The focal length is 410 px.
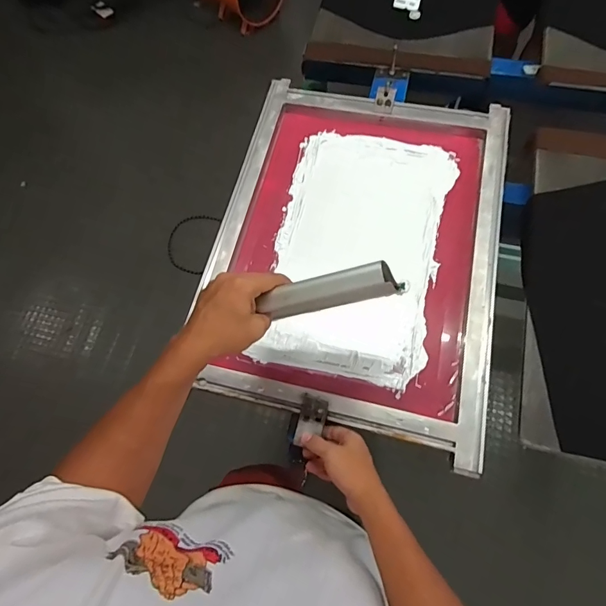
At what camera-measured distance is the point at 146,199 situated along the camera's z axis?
1788mm

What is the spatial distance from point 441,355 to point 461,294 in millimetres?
112

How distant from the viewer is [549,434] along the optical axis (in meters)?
0.608

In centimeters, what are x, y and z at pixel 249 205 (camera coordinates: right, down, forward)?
(-10.0, -18.2, 77.1)

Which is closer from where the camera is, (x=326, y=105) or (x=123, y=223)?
(x=326, y=105)

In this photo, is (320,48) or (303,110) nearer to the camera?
(303,110)

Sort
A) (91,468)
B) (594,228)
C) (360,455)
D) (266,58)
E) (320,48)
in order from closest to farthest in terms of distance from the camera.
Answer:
1. (91,468)
2. (360,455)
3. (594,228)
4. (320,48)
5. (266,58)

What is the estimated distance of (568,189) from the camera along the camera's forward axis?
726 millimetres

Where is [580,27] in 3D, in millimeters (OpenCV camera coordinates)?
(602, -596, 899)

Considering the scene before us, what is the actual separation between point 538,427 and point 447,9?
931 millimetres

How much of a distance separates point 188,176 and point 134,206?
0.274m

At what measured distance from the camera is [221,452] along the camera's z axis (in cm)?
111.6

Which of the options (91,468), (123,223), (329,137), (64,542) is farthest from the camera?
(123,223)

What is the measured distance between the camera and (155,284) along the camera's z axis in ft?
6.208

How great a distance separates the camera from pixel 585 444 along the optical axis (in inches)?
23.79

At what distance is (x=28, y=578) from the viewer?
0.731 ft

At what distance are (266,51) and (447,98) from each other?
5.793 feet

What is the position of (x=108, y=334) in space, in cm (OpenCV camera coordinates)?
(-80.2, 13.1, 171.3)

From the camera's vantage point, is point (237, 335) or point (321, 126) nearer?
point (237, 335)

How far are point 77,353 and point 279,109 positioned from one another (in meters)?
1.221

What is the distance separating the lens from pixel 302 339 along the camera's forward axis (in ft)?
2.231

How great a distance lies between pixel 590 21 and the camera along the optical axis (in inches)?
35.41

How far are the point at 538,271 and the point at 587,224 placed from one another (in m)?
0.121
